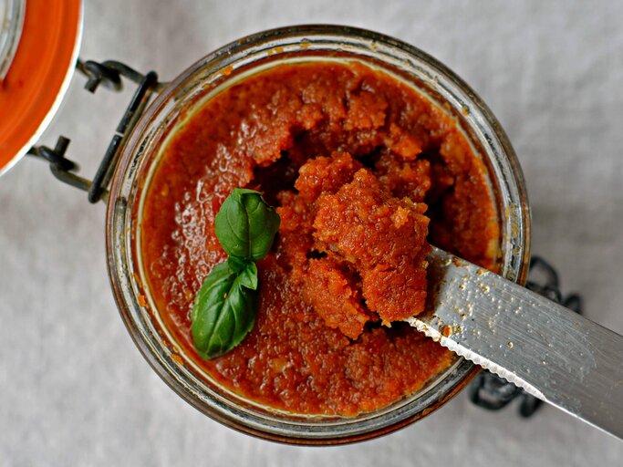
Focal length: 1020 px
In camera coordinates, pixel x=491, y=205 has a depth of 23.0 cm.
The scene depth at the metal clasp at x=123, y=129 is 23.7 cm.
The metal clasp at x=123, y=129 and the basil leaf at x=223, y=309 are 5.2 cm apart.
As far as I can tell, the basil leaf at x=223, y=309 is 21.7 cm from the camera.
Pixel x=491, y=205 and the glass jar at x=198, y=95 sit about 7.1 cm from each other.
From where the picture was taken, the glass jar is about 23.2 cm away.
Relative to the camera, pixel x=458, y=149 sits at a depth of 23.1 cm.
The camera sees pixel x=158, y=191 at a depth of 23.1 cm.
